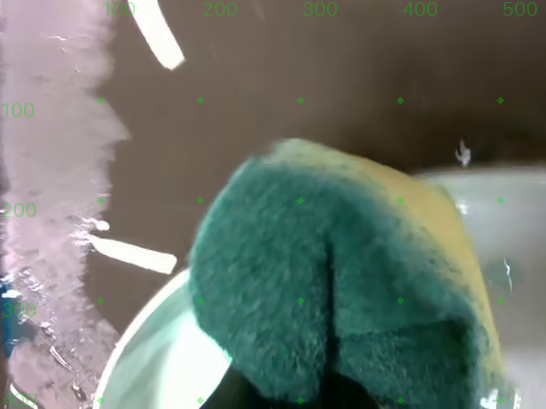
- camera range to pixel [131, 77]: 8cm
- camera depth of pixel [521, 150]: 8cm
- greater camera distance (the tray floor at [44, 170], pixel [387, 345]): the tray floor at [44, 170]
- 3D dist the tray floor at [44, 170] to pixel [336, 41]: 7cm
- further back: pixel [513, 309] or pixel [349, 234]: pixel [513, 309]
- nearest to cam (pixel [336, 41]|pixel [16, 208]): pixel [336, 41]
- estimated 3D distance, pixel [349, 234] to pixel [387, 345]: 2cm
